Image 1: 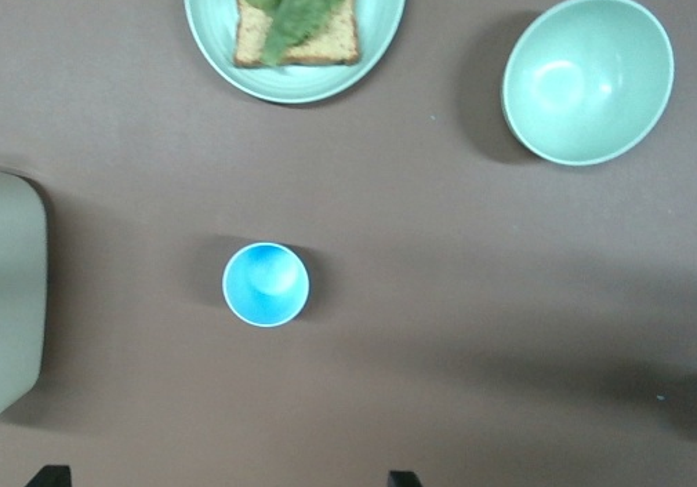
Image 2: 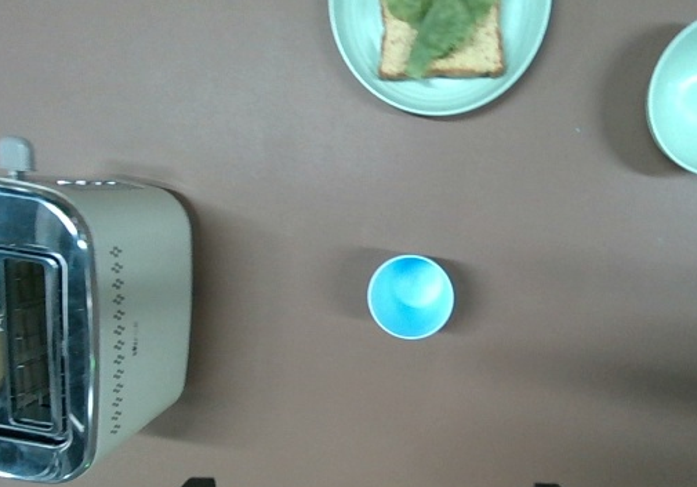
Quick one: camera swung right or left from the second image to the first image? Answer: Right
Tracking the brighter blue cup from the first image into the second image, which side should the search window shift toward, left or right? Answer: Right
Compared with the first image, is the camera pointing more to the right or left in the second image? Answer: Left
